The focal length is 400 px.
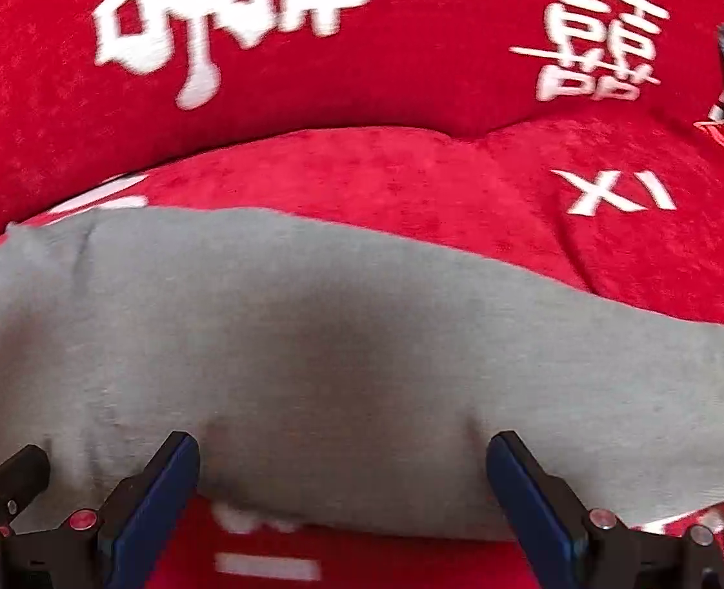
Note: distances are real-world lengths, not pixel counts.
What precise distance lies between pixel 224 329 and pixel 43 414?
0.323 ft

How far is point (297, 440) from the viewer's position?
0.127 m

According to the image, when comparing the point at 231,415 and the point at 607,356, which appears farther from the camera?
the point at 607,356

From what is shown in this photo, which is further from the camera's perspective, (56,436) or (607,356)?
(607,356)

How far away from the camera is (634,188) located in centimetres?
25.7

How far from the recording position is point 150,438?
0.407 feet

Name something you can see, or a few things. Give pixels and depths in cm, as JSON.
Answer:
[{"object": "red sofa cover", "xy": [416, 199], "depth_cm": 23.4}]

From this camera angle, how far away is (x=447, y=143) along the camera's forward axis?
31.1 cm

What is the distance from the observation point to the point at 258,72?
235 millimetres

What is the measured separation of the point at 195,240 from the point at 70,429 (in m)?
0.114

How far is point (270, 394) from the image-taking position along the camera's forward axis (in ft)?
0.454

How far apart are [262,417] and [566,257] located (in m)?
0.205

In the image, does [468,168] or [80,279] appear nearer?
[80,279]

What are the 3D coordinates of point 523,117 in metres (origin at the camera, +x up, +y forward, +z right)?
(0.168, 0.326, 0.152)

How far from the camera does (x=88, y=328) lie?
0.530 feet

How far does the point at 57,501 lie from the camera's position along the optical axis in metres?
0.106

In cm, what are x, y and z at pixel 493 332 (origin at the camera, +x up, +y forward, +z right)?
(-1.5, 16.0, 5.5)

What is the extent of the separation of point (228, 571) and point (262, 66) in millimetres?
280
